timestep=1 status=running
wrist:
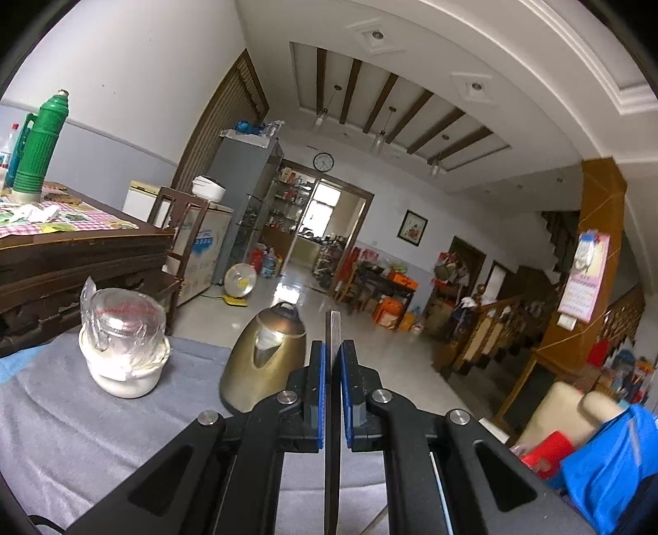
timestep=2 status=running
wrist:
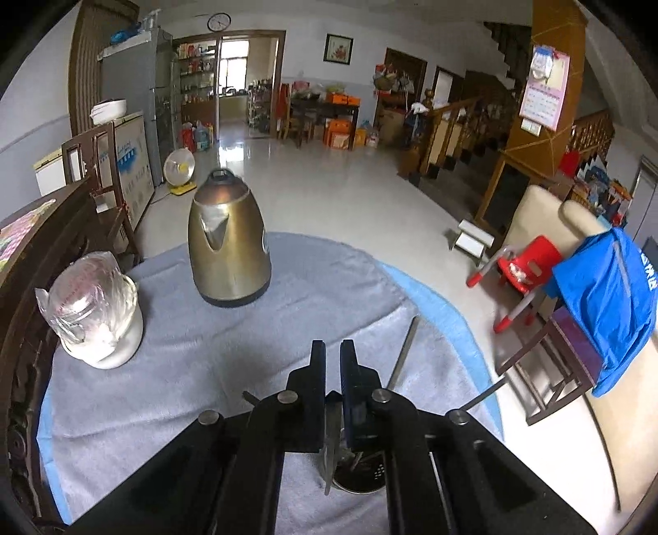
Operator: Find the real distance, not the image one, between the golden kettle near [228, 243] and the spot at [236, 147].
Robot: 3.64 meters
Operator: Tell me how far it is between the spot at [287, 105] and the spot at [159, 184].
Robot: 2.40 meters
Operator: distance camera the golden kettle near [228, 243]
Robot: 0.36 meters
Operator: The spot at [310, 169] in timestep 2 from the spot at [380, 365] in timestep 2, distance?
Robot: 2.73 meters
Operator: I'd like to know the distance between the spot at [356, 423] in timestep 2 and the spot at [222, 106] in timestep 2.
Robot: 4.99 meters
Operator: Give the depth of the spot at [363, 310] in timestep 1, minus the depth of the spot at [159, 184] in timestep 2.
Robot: 2.35 meters
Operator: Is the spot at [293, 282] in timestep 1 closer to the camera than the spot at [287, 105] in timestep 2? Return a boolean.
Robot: false
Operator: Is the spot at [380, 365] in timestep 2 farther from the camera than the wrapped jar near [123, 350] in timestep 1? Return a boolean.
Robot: true
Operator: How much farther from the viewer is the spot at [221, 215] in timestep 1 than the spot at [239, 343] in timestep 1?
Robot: 1.63 meters
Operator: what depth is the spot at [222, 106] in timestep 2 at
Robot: 3.41 meters
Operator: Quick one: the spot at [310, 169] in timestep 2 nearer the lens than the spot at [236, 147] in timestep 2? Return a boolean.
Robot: true
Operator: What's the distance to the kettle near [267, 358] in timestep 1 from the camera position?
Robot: 0.39 meters
